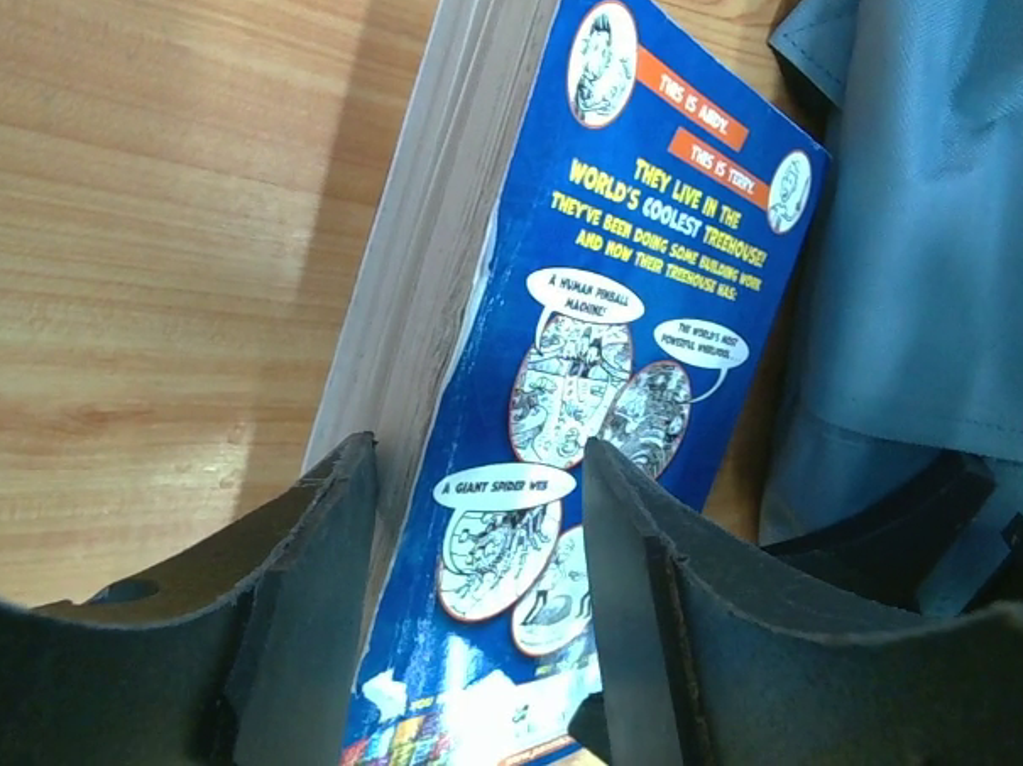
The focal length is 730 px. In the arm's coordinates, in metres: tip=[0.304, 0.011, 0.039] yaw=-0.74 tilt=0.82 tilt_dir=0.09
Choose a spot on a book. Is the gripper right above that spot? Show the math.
Book: pixel (606, 183)
Spot straight below the gripper: (473, 448)
Error right in the picture ≈ 0.032 m
Error up in the picture ≈ 0.052 m
Picture right, in the arm's axes = (cos(yaw), sin(yaw)) = (cos(-0.74), sin(-0.74)) = (0.738, -0.674)
Picture up, in the arm's axes = (-sin(yaw), cos(yaw)) = (0.674, 0.738)
Move = error right × picture right + error up × picture up = 0.032 × (0.738, -0.674) + 0.052 × (0.674, 0.738) = (0.059, 0.017) m
New position = tip + move = (0.304, 0.011) + (0.059, 0.017) = (0.363, 0.028) m
Distance to move = √(0.059² + 0.017²) = 0.061 m
Lined up (within 0.02 m)? 0.061 ≥ 0.02, so no
